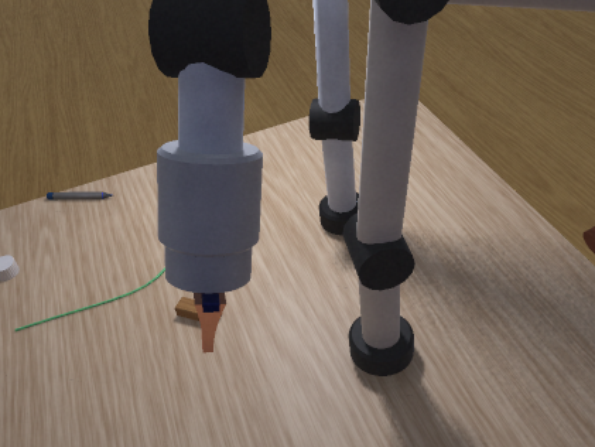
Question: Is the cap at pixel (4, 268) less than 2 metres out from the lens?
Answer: yes

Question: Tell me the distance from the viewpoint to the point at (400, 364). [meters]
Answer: 0.712

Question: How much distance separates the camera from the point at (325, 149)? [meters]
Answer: 0.827

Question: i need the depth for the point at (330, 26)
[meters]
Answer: 0.728

